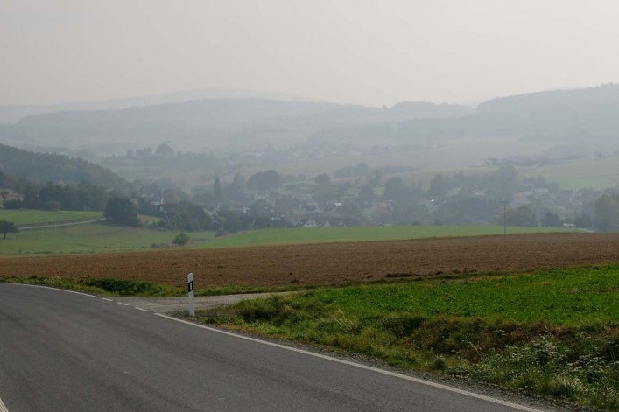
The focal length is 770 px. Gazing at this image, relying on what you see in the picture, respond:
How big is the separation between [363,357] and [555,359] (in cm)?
324

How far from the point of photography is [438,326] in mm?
16185

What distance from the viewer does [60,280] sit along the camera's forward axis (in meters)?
38.9

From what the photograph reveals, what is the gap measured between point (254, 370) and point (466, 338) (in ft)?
15.8

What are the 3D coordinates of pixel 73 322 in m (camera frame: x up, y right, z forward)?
(-3.13, -6.32, 20.49)

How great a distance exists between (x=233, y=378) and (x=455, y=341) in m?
5.26

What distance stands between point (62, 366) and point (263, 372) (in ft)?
13.3

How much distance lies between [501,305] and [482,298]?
2.06 m

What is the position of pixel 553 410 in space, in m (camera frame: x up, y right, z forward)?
(-2.46, 2.93, 9.23)

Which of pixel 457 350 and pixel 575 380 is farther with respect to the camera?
pixel 457 350

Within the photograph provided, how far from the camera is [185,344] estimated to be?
15507mm

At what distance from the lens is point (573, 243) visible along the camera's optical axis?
204 ft

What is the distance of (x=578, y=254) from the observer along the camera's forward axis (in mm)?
46536

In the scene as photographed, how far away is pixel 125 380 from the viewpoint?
11955 mm

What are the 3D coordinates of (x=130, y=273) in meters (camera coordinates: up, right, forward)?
(-4.14, -11.02, 46.97)

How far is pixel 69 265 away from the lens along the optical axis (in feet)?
191

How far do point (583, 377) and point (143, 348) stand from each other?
27.1ft

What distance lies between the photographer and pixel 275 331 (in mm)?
18041

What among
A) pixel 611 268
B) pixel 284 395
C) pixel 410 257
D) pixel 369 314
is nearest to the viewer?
pixel 284 395

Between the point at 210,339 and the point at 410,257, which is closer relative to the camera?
the point at 210,339

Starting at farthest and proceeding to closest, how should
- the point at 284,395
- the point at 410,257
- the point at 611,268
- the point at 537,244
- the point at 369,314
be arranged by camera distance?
the point at 537,244, the point at 410,257, the point at 611,268, the point at 369,314, the point at 284,395

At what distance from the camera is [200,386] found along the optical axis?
1117 centimetres

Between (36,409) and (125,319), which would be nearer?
(36,409)
